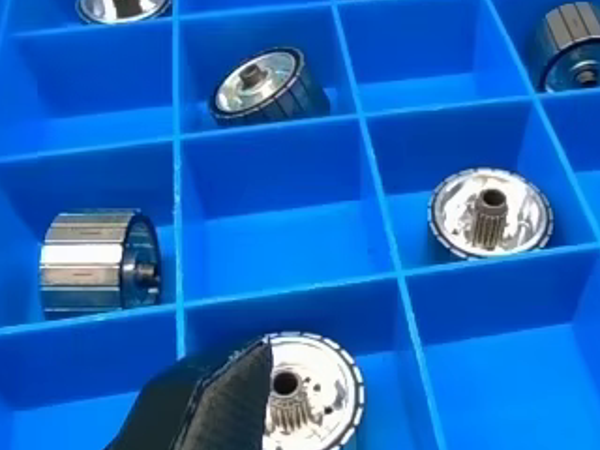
Q: For the roller at (302,415) and pixel (272,10), whose distance to the camera is larger?
A: Pixel (272,10)
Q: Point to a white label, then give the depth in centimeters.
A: Not visible
Q: Who's farther from the camera here, pixel (255,42) or pixel (542,128)?
A: Pixel (255,42)
Q: what depth is pixel (72,274) at
Use centimeters.
A: Approx. 19 centimeters
